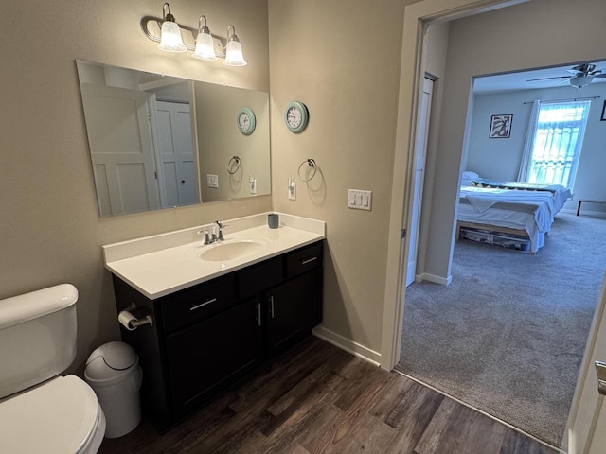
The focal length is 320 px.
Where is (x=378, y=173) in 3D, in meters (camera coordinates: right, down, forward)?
(0.44, -0.31, 1.86)

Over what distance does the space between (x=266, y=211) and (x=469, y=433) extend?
1.84 metres

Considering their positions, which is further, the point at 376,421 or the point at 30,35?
the point at 376,421

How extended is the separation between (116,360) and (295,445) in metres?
0.96

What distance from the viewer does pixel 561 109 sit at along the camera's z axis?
20.8 feet

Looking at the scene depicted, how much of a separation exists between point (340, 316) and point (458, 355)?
0.86 meters

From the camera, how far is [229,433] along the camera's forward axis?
161cm

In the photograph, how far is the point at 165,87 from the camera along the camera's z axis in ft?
5.86

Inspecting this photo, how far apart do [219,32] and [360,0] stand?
0.84 metres

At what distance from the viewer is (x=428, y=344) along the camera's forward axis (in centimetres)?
233

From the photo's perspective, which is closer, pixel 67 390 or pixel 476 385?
pixel 67 390

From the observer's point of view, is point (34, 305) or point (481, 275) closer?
point (34, 305)

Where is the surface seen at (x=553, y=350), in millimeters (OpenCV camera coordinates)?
(1775, 876, 2264)

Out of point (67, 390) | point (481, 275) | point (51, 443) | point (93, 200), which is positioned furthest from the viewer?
point (481, 275)

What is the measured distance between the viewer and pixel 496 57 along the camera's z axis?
2.70 metres

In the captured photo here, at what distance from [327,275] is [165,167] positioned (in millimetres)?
1265

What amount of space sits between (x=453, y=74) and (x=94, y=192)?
304cm

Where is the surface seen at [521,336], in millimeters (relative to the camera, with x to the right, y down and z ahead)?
(1667, 835, 2439)

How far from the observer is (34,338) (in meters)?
1.29

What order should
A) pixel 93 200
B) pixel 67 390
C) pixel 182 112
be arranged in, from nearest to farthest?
pixel 67 390 → pixel 93 200 → pixel 182 112

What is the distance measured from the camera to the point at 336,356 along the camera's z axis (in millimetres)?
2203

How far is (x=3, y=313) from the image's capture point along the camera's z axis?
4.02 feet

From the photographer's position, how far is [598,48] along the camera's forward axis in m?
2.28
